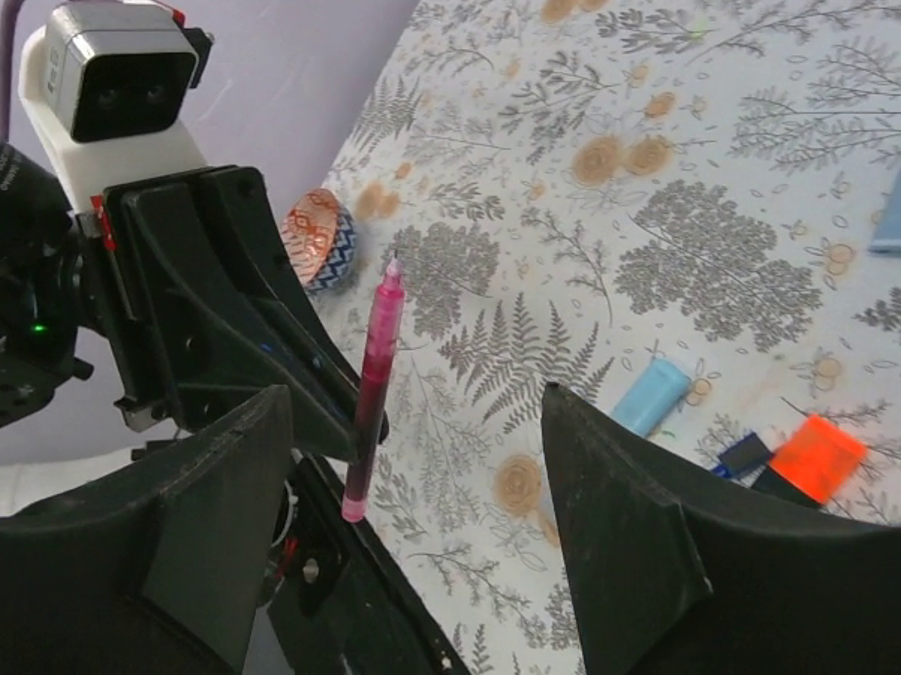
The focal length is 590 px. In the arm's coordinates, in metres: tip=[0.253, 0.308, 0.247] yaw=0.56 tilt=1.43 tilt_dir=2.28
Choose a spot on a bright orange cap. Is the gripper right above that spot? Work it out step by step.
Bright orange cap: pixel (816, 461)
Going straight down, the gripper lands at: (747, 513)
Gap right in the image ≈ 0.039 m
Gap up in the image ≈ 0.016 m
Image right, in the arm's axes = (cos(yaw), sin(yaw)) = (cos(0.56), sin(0.56)) = (0.847, 0.531)
Image up, in the arm's axes = (-sin(yaw), cos(yaw)) = (-0.531, 0.847)
Move = gap right × image right + gap up × image up = 0.039 × (0.847, 0.531) + 0.016 × (-0.531, 0.847) = (0.025, 0.034) m
New position = tip + move = (0.253, 0.308) + (0.025, 0.034) = (0.278, 0.342) m
Length of the move = √(0.025² + 0.034²) = 0.042 m
Lined up (within 0.02 m)? 0.042 ≥ 0.02, so no
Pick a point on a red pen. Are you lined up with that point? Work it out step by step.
Red pen: pixel (389, 297)
Going straight down, the gripper lands at: (747, 513)
Gap right in the image ≈ -0.012 m
Gap up in the image ≈ 0.035 m
Image right, in the arm's axes = (cos(yaw), sin(yaw)) = (cos(0.56), sin(0.56)) = (0.847, 0.531)
Image up, in the arm's axes = (-sin(yaw), cos(yaw)) = (-0.531, 0.847)
Move = gap right × image right + gap up × image up = -0.012 × (0.847, 0.531) + 0.035 × (-0.531, 0.847) = (-0.029, 0.023) m
New position = tip + move = (0.253, 0.308) + (-0.029, 0.023) = (0.224, 0.331) m
Length of the move = √((-0.029)² + 0.023²) = 0.037 m
Lined up (within 0.02 m)? 0.037 ≥ 0.02, so no
